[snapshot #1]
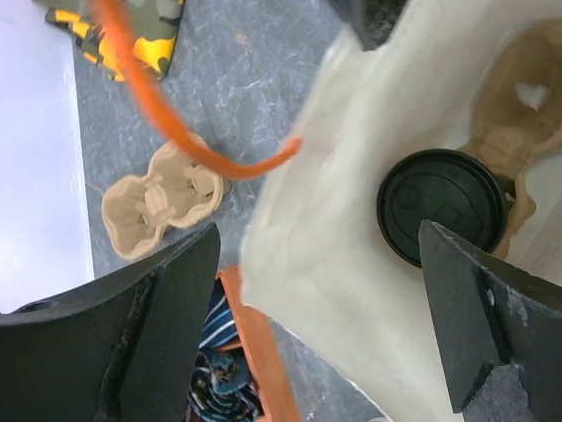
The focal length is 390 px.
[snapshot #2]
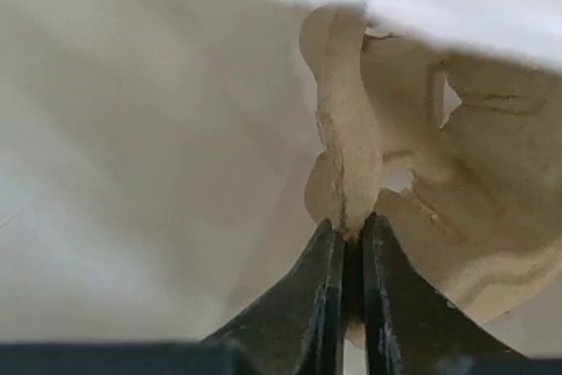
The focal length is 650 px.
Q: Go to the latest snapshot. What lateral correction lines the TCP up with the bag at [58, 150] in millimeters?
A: left 144 mm
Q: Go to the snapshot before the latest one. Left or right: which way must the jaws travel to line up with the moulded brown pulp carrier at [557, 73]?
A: right
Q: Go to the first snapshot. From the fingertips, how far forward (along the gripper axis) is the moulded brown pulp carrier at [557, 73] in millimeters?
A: around 198 mm
